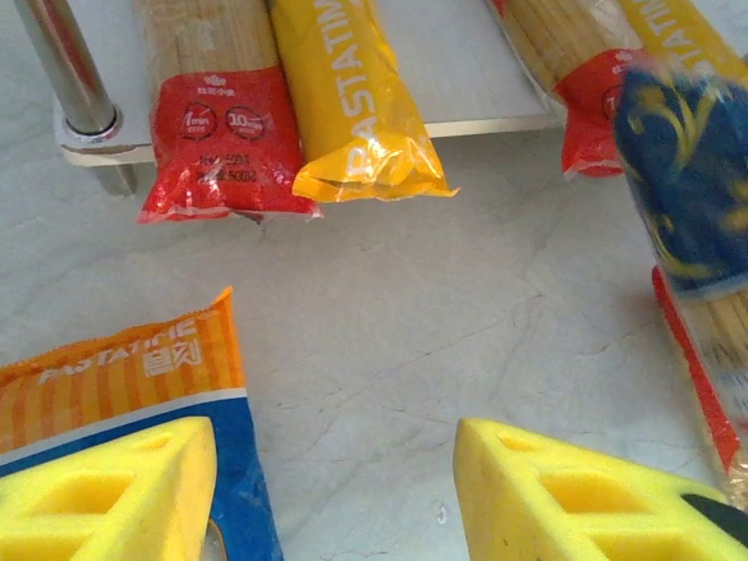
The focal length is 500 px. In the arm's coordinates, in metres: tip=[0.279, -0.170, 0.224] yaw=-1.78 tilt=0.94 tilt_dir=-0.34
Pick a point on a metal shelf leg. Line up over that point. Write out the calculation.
Metal shelf leg: at (51, 37)
Where the gripper would land: (270, 489)
Error right in the image ≈ -0.111 m
Error up in the image ≈ 0.176 m
Image right, in the arm's axes = (cos(yaw), sin(yaw)) = (cos(-1.78), sin(-1.78)) = (-0.208, -0.978)
Image up, in the arm's axes = (-sin(yaw), cos(yaw)) = (0.978, -0.208)
Move = error right * image right + error up * image up = -0.111 * (-0.208, -0.978) + 0.176 * (0.978, -0.208) = (0.195, 0.072) m
New position = tip + move = (0.279, -0.170) + (0.195, 0.072) = (0.474, -0.098) m
Length of the move = sqrt(0.195^2 + 0.072^2) = 0.208 m
Lined up before the move (within 0.02 m)? 0.208 >= 0.02, so no
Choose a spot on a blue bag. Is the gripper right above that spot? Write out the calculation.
Blue bag: at (85, 375)
Where the gripper would land: (270, 489)
Error right in the image ≈ -0.092 m
Error up in the image ≈ 0.049 m
Image right, in the arm's axes = (cos(yaw), sin(yaw)) = (cos(-1.78), sin(-1.78)) = (-0.208, -0.978)
Image up, in the arm's axes = (-sin(yaw), cos(yaw)) = (0.978, -0.208)
Move = error right * image right + error up * image up = -0.092 * (-0.208, -0.978) + 0.049 * (0.978, -0.208) = (0.067, 0.080) m
New position = tip + move = (0.279, -0.170) + (0.067, 0.080) = (0.346, -0.090) m
Length of the move = sqrt(0.067^2 + 0.080^2) = 0.104 m
Lined up (within 0.02 m)? 0.104 >= 0.02, so no
